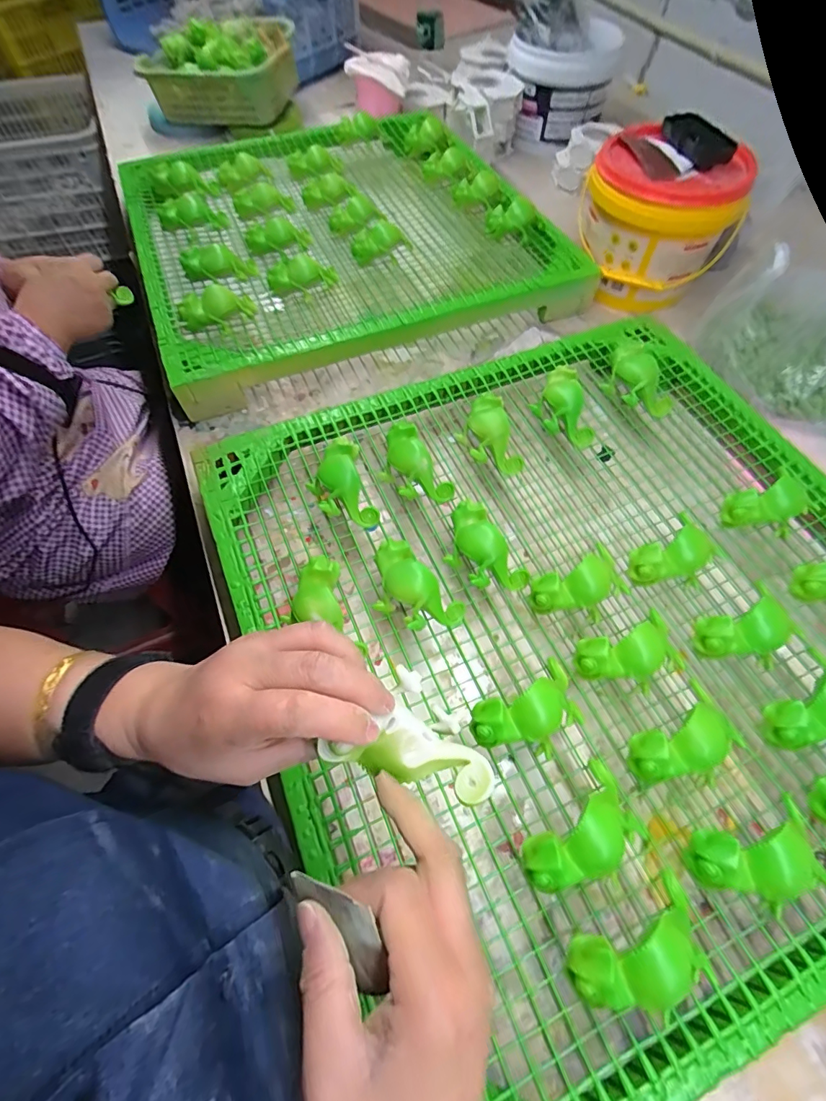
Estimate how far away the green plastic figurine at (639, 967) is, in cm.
29.1
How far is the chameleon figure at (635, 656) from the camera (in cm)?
39.5
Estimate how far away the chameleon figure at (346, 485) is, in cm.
46.6
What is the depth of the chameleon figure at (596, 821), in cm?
32.5
